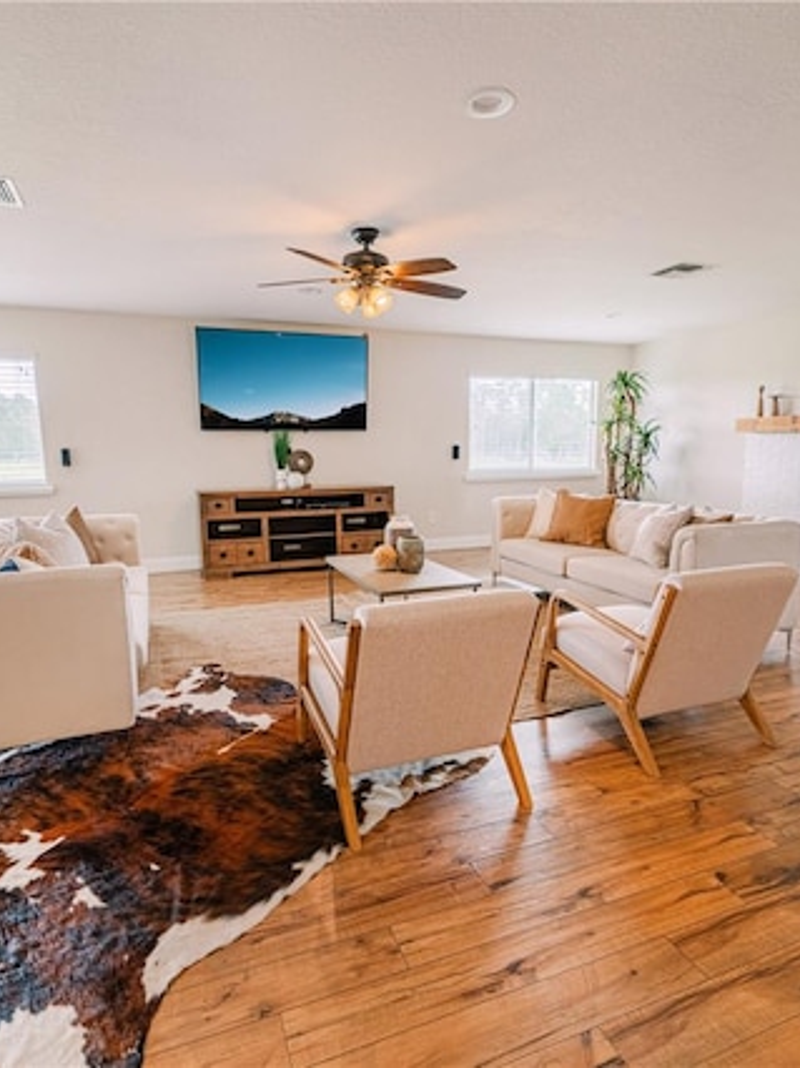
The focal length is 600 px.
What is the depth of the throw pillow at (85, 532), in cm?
377.3
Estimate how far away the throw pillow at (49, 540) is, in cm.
310.7
